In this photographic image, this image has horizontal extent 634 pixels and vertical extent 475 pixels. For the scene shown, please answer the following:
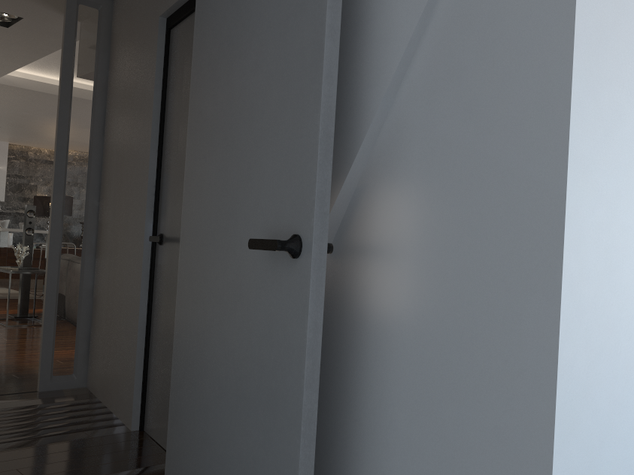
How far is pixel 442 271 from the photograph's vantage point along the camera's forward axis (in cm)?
141

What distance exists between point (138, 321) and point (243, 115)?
5.89 ft

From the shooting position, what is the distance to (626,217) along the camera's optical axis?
1223 millimetres

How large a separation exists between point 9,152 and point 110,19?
29.6ft

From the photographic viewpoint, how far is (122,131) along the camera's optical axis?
3983 millimetres

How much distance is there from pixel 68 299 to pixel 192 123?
7.85ft

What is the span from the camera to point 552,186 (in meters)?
1.16

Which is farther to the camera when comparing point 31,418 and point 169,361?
point 31,418

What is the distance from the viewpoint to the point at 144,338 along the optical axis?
3445 mm

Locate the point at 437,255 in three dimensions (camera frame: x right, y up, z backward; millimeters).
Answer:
(264, -39, -1431)

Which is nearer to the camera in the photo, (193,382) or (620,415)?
(620,415)

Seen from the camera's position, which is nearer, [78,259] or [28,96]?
[78,259]

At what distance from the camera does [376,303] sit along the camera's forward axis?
1.63 metres

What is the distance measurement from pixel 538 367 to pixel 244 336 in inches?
36.0

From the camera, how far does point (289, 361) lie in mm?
1619

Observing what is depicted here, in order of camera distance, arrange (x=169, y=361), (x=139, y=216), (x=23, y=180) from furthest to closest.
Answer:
(x=23, y=180)
(x=139, y=216)
(x=169, y=361)

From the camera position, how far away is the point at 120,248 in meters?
3.84

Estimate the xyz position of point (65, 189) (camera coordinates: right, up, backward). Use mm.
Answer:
(-1548, 301, -4281)

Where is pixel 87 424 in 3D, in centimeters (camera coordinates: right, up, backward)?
(-116, -95, -352)

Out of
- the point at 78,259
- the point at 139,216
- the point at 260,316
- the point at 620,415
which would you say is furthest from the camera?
the point at 78,259

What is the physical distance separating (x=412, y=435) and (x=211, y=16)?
4.96 feet

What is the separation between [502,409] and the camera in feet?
4.05

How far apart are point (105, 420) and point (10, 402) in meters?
0.69
